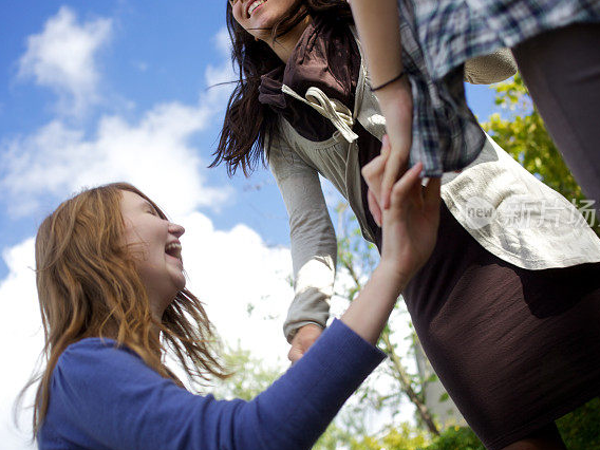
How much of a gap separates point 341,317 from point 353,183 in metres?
0.69

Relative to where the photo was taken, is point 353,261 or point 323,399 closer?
point 323,399

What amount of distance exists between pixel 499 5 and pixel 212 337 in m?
1.42

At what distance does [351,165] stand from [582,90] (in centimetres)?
95

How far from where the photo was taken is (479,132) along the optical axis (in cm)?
127

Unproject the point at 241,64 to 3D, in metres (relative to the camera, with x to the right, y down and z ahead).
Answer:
(-0.20, -0.55, 2.23)

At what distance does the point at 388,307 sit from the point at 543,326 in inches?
20.5

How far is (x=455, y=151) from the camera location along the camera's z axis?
4.12 feet

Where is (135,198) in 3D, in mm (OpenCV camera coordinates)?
(-471, -77, 1838)

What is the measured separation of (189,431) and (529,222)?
3.19 feet

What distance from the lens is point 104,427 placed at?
1265 mm

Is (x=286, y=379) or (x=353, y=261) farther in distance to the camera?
(x=353, y=261)

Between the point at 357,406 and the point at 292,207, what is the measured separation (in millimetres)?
9020

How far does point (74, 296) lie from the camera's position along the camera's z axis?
1.58 m

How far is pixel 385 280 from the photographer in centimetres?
129

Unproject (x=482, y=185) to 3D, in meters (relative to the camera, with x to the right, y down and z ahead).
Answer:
(0.46, -0.10, 1.66)

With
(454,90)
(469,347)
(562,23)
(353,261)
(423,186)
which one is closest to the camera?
(562,23)

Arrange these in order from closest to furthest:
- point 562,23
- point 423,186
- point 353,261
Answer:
point 562,23 < point 423,186 < point 353,261

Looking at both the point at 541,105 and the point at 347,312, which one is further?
the point at 347,312

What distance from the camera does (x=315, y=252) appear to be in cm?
193

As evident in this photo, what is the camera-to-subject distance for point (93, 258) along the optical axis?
5.36 feet

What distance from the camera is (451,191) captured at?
1.63 meters

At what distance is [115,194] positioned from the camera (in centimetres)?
180
